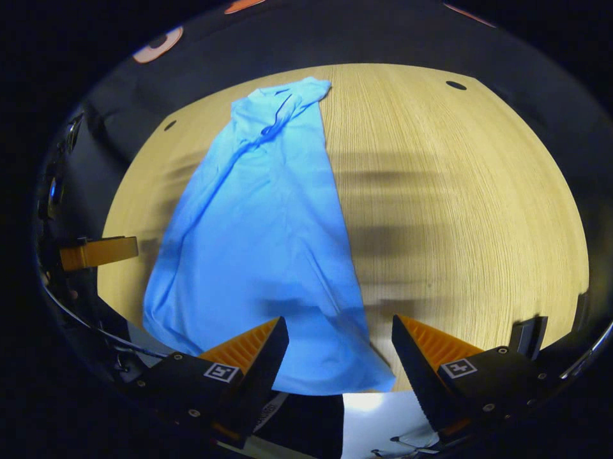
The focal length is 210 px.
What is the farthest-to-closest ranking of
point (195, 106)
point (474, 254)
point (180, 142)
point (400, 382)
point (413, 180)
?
point (195, 106), point (180, 142), point (413, 180), point (474, 254), point (400, 382)

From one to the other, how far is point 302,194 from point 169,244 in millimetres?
203

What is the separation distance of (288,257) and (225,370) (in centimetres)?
14.1

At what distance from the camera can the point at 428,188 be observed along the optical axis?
0.195m

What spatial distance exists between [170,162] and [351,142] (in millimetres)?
392

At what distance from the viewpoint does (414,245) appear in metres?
0.177

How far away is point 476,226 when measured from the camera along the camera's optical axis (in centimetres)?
16.4

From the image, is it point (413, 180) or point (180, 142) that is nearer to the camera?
point (413, 180)

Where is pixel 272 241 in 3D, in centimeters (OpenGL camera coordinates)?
(-3.5, -1.4, -21.2)

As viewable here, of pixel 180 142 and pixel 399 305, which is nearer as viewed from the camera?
pixel 399 305

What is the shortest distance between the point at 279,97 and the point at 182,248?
0.344 m

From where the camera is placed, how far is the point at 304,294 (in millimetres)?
183

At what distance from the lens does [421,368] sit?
0.226 ft

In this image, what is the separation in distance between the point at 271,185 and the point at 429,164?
0.195 m

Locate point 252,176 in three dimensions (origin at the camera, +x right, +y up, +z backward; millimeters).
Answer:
(-72, 79, -255)

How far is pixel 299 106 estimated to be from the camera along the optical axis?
29.6 centimetres

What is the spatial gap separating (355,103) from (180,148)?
0.394 metres

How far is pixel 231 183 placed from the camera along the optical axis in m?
0.259

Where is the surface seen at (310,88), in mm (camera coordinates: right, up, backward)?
(-5, 307, -306)

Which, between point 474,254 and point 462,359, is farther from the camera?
point 474,254

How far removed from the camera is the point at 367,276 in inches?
7.05

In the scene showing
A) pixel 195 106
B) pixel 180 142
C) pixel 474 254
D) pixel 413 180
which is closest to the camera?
pixel 474 254

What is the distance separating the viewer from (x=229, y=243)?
0.224 metres
